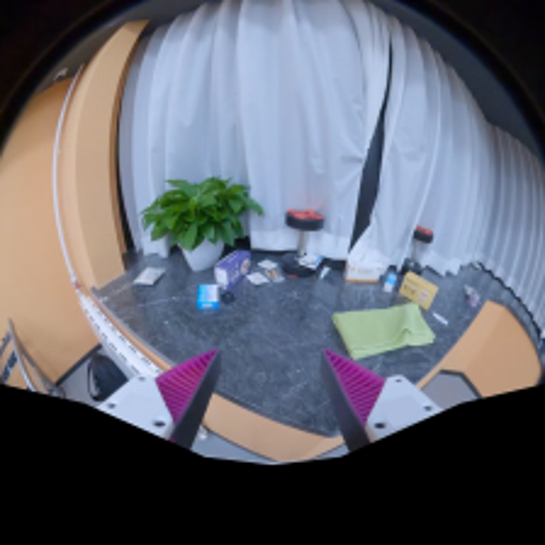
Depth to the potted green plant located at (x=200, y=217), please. Roughly 70.8 cm from the viewpoint.
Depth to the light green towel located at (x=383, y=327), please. Roughly 63.3 cm from the viewpoint.
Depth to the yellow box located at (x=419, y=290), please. Roughly 75.6 cm from the viewpoint.
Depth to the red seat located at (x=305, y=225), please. Roughly 81.5 cm from the viewpoint.
